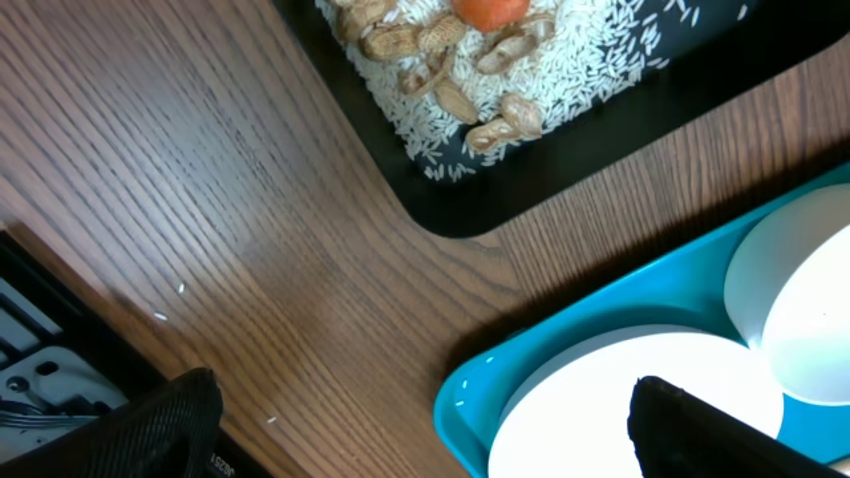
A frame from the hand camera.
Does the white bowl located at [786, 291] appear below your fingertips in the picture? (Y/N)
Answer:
N
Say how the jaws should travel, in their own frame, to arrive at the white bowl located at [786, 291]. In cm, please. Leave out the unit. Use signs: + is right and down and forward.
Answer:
[+16.5, +3.5, +9.5]
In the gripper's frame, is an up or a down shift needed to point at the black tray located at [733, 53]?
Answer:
up
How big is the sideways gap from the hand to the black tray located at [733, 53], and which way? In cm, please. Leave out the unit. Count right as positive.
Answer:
+12.6
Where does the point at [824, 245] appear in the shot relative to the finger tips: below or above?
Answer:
above
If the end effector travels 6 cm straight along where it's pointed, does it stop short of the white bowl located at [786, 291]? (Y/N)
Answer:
Y
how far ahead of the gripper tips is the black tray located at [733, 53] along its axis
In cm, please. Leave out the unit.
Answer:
12.0
